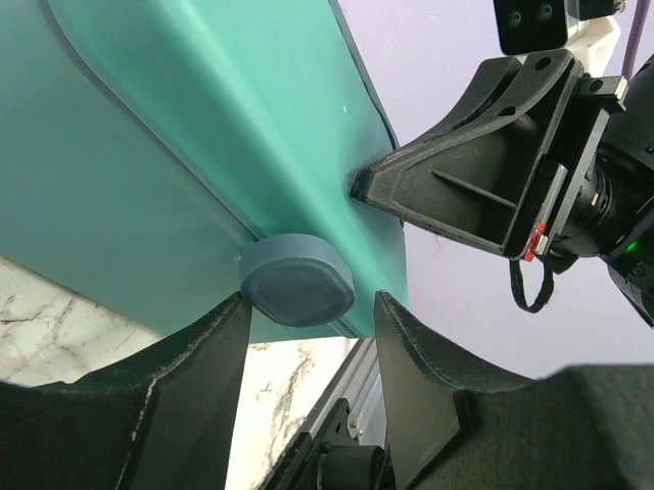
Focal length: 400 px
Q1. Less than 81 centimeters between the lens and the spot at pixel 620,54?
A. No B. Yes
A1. B. Yes

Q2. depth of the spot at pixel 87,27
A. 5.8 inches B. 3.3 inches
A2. B. 3.3 inches

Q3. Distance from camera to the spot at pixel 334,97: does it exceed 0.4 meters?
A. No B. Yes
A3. A. No

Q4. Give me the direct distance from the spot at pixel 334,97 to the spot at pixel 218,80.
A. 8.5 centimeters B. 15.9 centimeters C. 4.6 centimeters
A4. A. 8.5 centimeters

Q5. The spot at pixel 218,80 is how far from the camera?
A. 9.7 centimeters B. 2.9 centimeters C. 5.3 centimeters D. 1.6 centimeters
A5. A. 9.7 centimeters

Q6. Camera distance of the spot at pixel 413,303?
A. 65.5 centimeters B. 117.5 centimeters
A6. A. 65.5 centimeters

